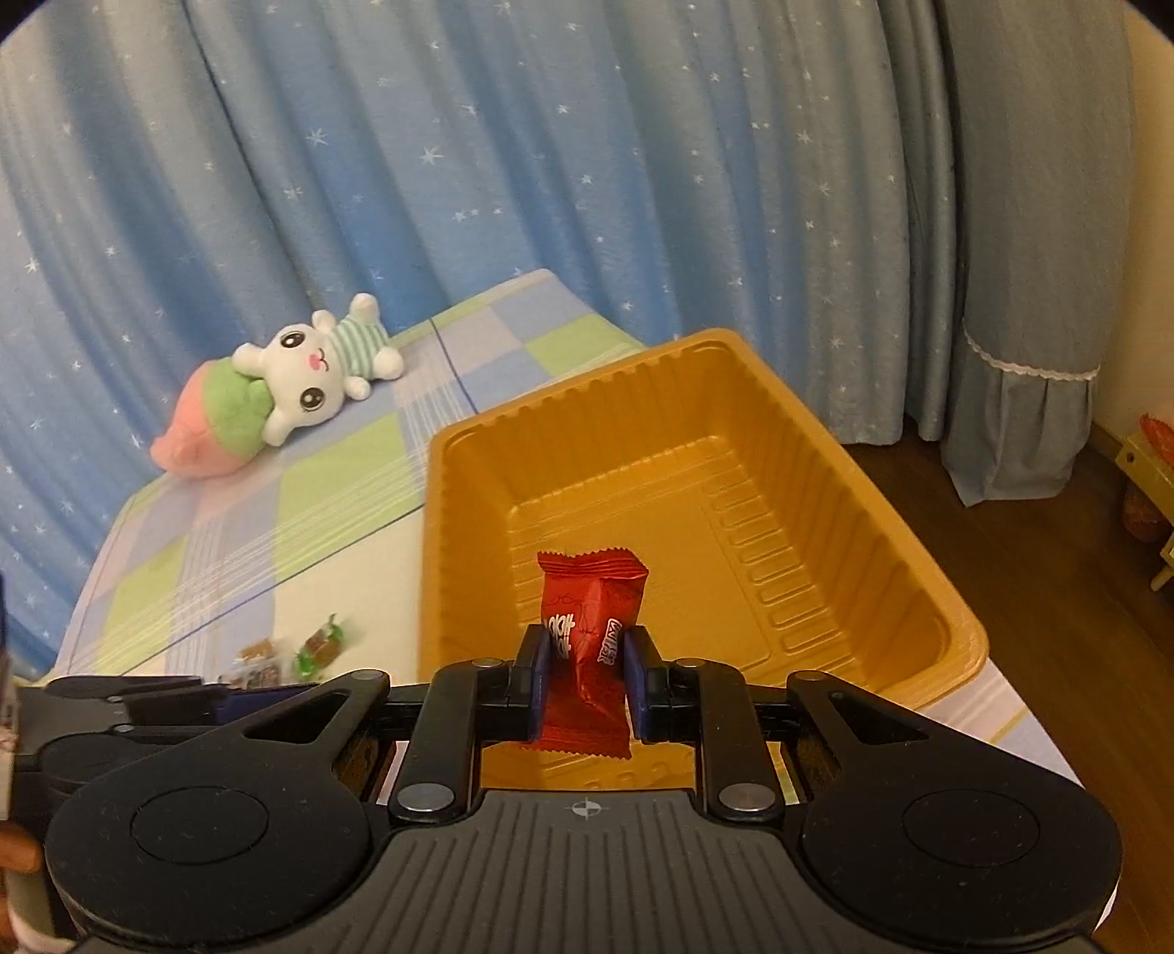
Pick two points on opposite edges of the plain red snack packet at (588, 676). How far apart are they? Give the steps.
Physical size ≈ 5.4 cm
Opposite edges: (585, 754), (593, 553)
Apparent size = √((593 − 585)² + (754 − 553)²) = 201 px
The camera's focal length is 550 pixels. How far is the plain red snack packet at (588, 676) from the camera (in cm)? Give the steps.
Depth = focal length × physical size ÷ apparent size = 550 × 5.4 ÷ 201 = 14.8 cm
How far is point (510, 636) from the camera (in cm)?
29.1
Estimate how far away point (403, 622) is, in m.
0.340
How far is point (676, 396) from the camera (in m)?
0.358
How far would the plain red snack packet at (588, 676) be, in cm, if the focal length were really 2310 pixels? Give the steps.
Depth = focal length × physical size ÷ apparent size = 2310 × 5.4 ÷ 201 = 62.1 cm
